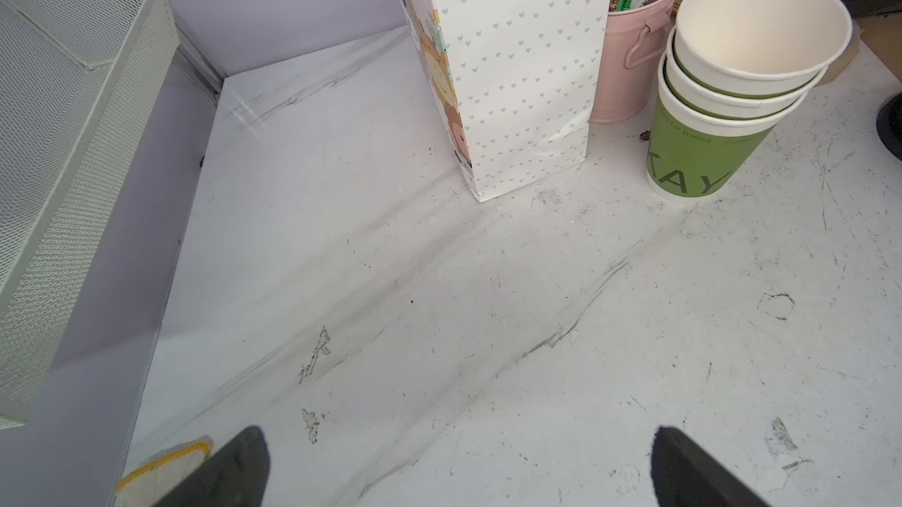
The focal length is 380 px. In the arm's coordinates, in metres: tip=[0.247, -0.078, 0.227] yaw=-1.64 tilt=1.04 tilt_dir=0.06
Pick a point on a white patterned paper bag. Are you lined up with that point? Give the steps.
White patterned paper bag: at (512, 46)
Where the gripper would land if lowered straight down: (520, 478)
Offset right in the picture ≈ 0.026 m (measured parallel to the ground, though from here the point appears left of the landing spot)
Offset up in the picture ≈ 0.224 m
Picture right, in the arm's axes = (cos(yaw), sin(yaw)) = (cos(-1.64), sin(-1.64)) = (-0.069, -0.998)
Picture up, in the arm's axes = (-sin(yaw), cos(yaw)) = (0.998, -0.069)
Move = offset right · picture right + offset up · picture up = 0.026 · (-0.069, -0.998) + 0.224 · (0.998, -0.069) = (0.222, -0.041) m
New position = tip + move = (0.247, -0.078) + (0.222, -0.041) = (0.469, -0.119) m
Distance to move = √(0.222² + (-0.041)²) = 0.226 m
Lined up (within 0.02 m)? 0.226 ≥ 0.02, so no
